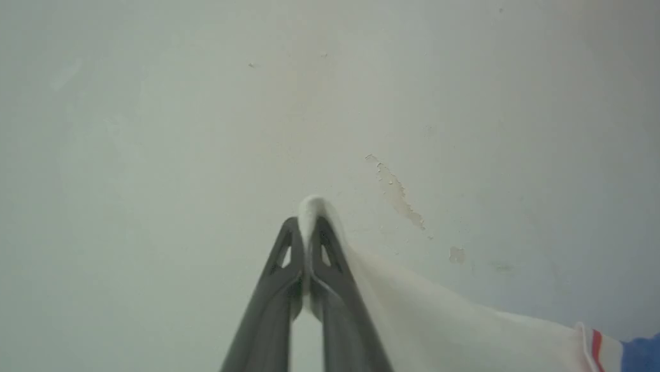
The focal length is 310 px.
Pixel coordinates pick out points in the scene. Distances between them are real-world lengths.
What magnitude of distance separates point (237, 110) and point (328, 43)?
0.386 feet

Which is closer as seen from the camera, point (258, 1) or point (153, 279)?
point (153, 279)

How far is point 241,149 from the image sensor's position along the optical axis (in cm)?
27.5

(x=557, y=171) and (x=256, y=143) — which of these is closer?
(x=256, y=143)

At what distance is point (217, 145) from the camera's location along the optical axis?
27.3 cm

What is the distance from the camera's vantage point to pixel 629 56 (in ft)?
1.287

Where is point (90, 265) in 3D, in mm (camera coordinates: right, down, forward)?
(-190, 63, 232)

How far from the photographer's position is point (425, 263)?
0.270 metres

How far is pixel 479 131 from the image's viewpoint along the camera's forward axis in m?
0.321

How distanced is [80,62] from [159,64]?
0.250ft

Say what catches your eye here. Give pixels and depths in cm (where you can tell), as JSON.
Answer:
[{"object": "pale wall", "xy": [164, 87], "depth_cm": 28.0}, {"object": "white sleeve", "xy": [464, 348]}]

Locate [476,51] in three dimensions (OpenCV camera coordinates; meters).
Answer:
(0.160, -0.147, 0.352)

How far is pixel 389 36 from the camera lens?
0.339 meters

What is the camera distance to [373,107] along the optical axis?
0.309m

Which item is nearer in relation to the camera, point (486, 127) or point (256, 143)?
point (256, 143)

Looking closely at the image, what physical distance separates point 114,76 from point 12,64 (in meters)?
0.118

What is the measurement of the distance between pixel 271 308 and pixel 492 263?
26.8 centimetres

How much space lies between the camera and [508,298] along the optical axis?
27.3cm
